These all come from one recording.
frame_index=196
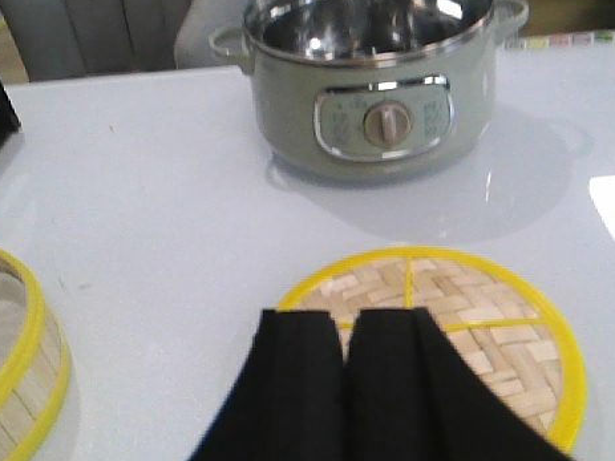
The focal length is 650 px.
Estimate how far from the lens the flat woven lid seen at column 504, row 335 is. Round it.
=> 44 centimeters
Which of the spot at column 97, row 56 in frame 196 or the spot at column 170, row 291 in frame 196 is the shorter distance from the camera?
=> the spot at column 170, row 291 in frame 196
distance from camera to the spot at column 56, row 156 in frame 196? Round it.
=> 73 centimeters
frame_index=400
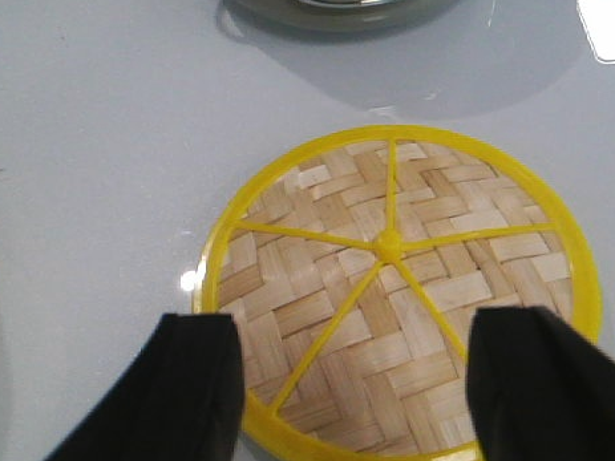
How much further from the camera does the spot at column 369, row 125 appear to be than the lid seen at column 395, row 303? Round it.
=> 9 centimeters
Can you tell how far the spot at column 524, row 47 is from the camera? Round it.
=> 48 centimeters
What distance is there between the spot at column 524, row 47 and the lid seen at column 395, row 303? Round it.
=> 25 centimeters
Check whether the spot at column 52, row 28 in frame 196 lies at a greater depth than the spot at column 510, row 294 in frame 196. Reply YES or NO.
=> YES
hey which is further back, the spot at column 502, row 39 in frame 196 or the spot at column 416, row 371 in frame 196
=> the spot at column 502, row 39 in frame 196
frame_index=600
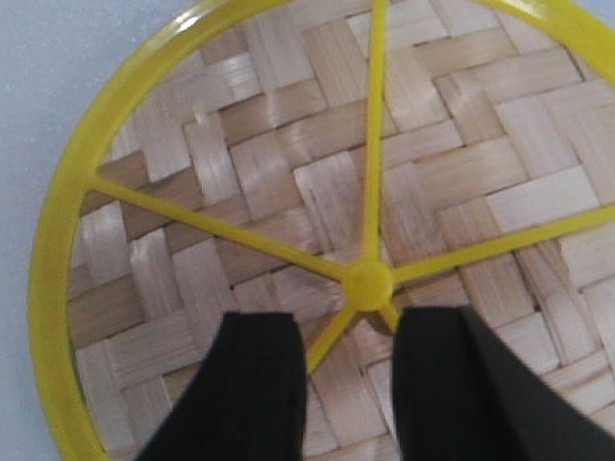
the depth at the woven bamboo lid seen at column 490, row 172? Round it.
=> 19 centimeters
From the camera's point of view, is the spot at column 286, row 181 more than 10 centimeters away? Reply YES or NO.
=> YES
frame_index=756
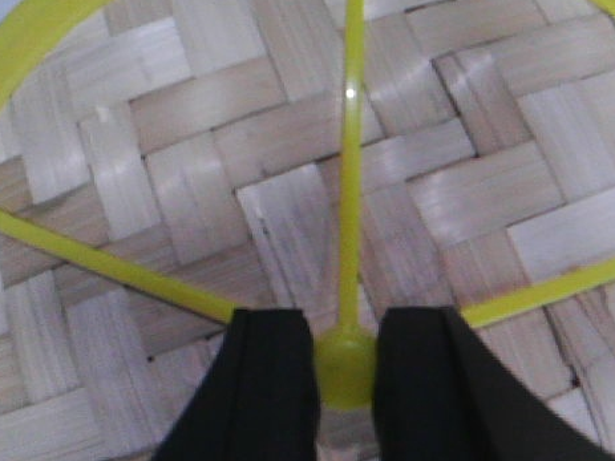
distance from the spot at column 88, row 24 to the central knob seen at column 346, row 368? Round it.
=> 10 centimeters
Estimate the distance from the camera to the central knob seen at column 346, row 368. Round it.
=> 13 centimeters
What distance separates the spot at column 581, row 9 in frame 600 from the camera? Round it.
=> 20 centimeters
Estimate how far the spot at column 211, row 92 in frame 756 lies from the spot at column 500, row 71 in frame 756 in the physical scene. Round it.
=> 7 centimeters
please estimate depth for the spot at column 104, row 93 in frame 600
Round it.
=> 22 centimeters
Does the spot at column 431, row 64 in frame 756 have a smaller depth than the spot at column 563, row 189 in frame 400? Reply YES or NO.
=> YES
